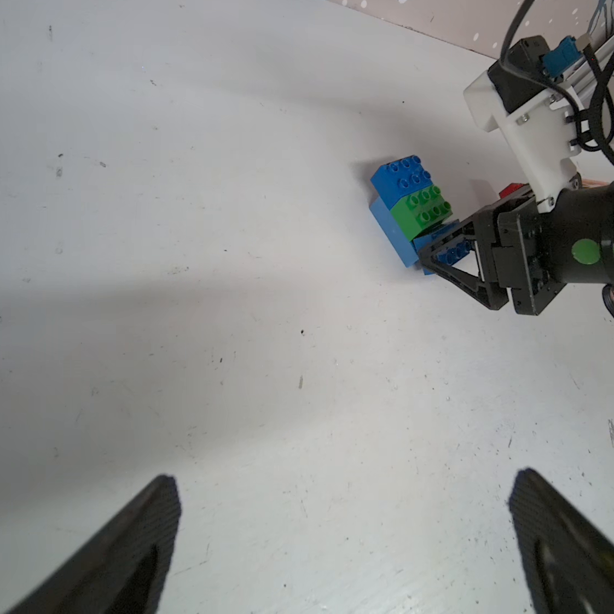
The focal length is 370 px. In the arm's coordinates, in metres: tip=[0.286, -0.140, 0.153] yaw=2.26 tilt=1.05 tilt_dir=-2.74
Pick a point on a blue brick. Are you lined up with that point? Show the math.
Blue brick: at (400, 177)
Going straight down, the gripper lands at: (229, 493)
Gap right in the picture ≈ 0.106 m
Gap up in the picture ≈ 0.228 m
Picture right, in the arm's axes = (cos(yaw), sin(yaw)) = (cos(2.26), sin(2.26)) = (-0.636, 0.772)
Picture up, in the arm's axes = (-sin(yaw), cos(yaw)) = (-0.772, -0.636)
Move = gap right × picture right + gap up × picture up = 0.106 × (-0.636, 0.772) + 0.228 × (-0.772, -0.636) = (-0.243, -0.063) m
Goal = tip + move = (0.286, -0.140) + (-0.243, -0.063) = (0.043, -0.203) m
Length of the move = √((-0.243)² + (-0.063)²) = 0.251 m
Lined up (within 0.02 m)? 0.251 ≥ 0.02, so no
